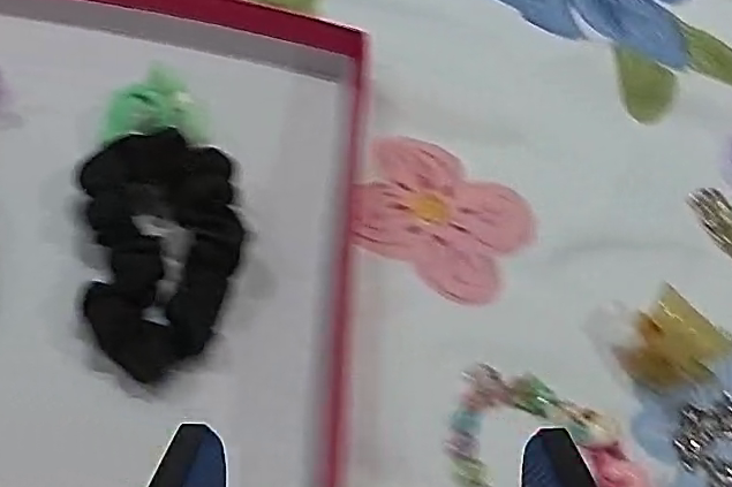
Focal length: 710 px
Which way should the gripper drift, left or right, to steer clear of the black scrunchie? right
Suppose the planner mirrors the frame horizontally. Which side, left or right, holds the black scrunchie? right
